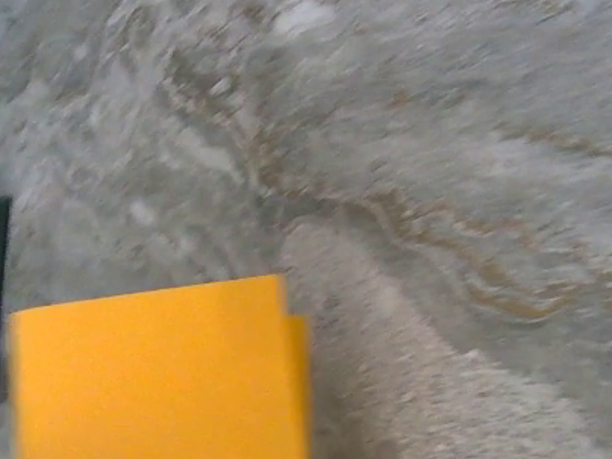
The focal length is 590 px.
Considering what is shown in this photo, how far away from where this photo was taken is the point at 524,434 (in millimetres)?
167

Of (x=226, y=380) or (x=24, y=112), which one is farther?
(x=24, y=112)

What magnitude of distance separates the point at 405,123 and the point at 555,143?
59mm

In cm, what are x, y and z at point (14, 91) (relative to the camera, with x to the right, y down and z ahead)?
(-28.1, -13.2, 59.1)

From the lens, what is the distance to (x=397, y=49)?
226 mm

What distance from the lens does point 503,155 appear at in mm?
186

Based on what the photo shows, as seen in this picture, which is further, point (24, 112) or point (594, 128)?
point (24, 112)

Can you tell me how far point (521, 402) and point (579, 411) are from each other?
0.056ft

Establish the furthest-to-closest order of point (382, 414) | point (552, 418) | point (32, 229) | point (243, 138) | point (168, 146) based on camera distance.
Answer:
point (32, 229), point (168, 146), point (243, 138), point (382, 414), point (552, 418)

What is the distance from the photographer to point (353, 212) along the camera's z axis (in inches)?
9.09

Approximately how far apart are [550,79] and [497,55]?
22 millimetres

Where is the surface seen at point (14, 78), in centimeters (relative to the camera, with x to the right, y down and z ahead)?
(-28.3, -14.6, 59.5)

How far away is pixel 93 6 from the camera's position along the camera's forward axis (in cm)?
45.8

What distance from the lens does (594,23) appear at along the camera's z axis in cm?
17.0

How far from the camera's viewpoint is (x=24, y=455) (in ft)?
0.584

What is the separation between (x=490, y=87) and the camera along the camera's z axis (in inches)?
7.61

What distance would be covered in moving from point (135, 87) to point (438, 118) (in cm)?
24.5

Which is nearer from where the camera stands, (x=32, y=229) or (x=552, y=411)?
(x=552, y=411)

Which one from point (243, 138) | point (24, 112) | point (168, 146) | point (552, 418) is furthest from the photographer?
point (24, 112)

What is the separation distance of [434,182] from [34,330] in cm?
13.9

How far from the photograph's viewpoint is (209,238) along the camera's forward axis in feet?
0.997

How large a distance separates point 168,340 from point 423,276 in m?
0.087

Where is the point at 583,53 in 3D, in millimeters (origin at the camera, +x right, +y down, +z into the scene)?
(80, -50, 171)
